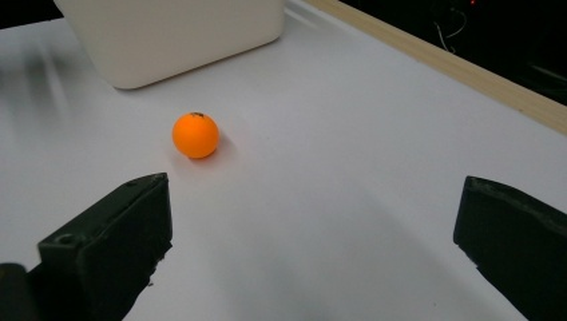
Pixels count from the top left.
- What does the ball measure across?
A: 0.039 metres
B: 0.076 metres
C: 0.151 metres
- A
